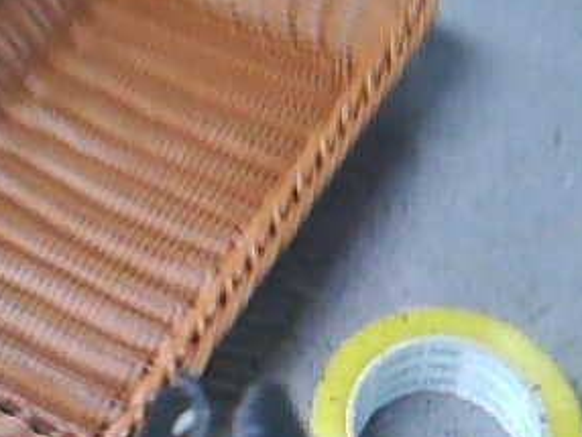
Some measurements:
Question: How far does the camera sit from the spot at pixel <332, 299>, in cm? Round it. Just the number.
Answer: 50

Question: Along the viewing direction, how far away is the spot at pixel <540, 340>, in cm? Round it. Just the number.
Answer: 49

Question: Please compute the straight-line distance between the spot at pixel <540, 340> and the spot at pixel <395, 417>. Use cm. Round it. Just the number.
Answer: 8

